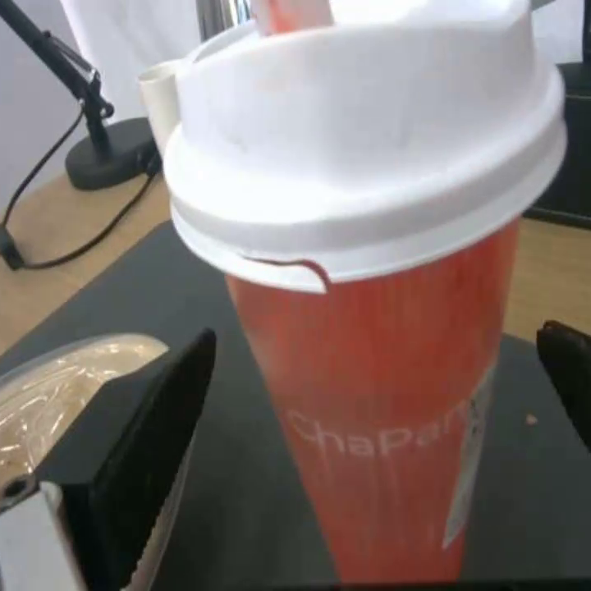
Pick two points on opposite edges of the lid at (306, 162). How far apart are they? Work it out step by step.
True span ≈ 7.3 cm
Endpoints: (169, 187), (561, 116)
Span in the image = sqrt((561 - 169)^2 + (187 - 116)^2) = 398 px
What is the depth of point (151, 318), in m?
0.355
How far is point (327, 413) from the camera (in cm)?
9.2
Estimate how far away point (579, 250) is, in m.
0.340
